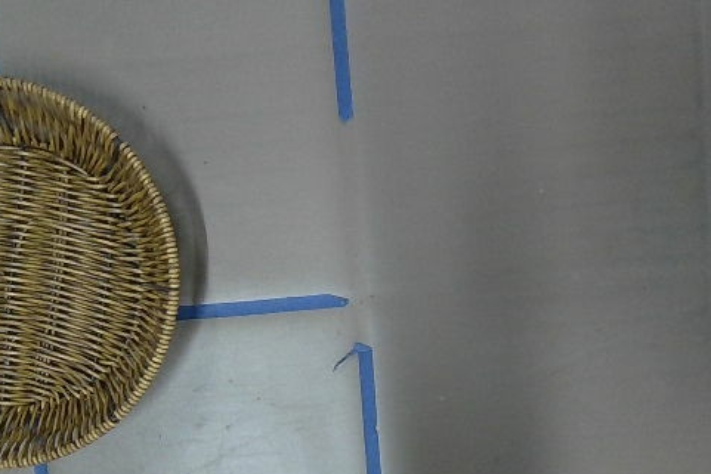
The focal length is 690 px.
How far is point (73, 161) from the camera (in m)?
0.459
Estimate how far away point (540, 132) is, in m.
0.455
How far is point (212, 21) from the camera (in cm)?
45.1
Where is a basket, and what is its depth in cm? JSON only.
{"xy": [43, 213], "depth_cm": 46.4}
